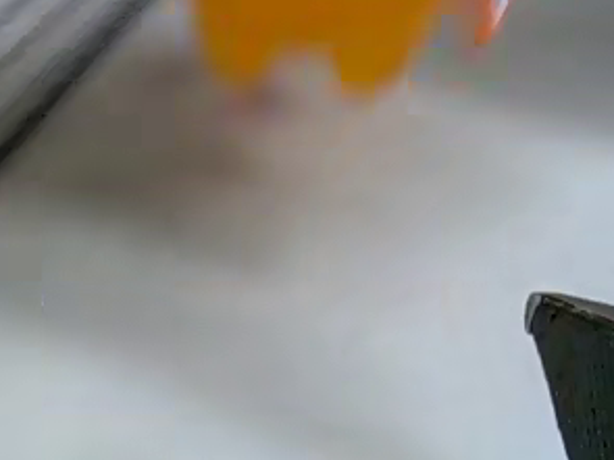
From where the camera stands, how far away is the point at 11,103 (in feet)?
0.63

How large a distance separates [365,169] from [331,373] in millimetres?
55

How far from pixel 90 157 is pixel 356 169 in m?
0.06

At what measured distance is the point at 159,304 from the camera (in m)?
0.16

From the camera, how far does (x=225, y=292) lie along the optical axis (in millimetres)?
166

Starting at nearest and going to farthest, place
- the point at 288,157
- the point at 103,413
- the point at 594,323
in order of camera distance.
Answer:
the point at 594,323, the point at 103,413, the point at 288,157

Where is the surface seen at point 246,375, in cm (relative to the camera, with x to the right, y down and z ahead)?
(-1.1, 2.7, 15.4)

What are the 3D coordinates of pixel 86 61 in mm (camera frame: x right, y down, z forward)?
(-56, -43, 204)

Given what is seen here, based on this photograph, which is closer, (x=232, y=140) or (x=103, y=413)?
(x=103, y=413)

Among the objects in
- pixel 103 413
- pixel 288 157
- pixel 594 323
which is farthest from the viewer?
pixel 288 157

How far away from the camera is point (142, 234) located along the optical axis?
6.79 inches

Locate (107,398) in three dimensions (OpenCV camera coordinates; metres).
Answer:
(-0.037, 0.031, 0.147)

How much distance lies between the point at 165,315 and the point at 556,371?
0.269ft

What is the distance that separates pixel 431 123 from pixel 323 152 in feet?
0.09

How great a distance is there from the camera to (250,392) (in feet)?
0.50

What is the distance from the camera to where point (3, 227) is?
0.17m

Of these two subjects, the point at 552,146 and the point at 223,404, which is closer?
the point at 223,404

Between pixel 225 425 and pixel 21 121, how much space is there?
0.09m

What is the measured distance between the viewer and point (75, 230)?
0.17 meters

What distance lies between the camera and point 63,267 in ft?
0.54

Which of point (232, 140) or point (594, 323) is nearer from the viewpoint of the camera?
point (594, 323)

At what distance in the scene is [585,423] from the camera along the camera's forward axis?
0.312 ft

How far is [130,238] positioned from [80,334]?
2.6cm
